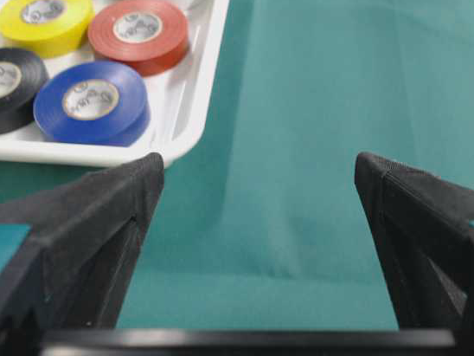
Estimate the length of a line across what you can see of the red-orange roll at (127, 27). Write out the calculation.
True size: about 7.7 cm
Edge pixels: (96, 16), (187, 50)
Size in pixels = sqrt((187 - 96)^2 + (50 - 16)^2) = 97 px
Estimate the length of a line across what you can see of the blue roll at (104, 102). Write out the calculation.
True size: about 7.6 cm
Edge pixels: (36, 98), (148, 106)
Size in pixels = sqrt((148 - 36)^2 + (106 - 98)^2) = 112 px
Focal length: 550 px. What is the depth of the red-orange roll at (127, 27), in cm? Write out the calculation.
Depth = focal length * true size / size in pixels = 550 * 7.7 / 97 = 43.7 cm
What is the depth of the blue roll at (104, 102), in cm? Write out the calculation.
Depth = focal length * true size / size in pixels = 550 * 7.6 / 112 = 37.3 cm
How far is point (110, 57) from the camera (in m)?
0.398
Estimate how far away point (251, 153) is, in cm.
36.3
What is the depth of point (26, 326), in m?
0.091
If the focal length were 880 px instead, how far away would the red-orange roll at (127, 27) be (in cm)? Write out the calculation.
Depth = focal length * true size / size in pixels = 880 * 7.7 / 97 = 69.9 cm
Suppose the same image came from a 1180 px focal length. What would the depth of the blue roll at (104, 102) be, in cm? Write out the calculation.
Depth = focal length * true size / size in pixels = 1180 * 7.6 / 112 = 80.1 cm
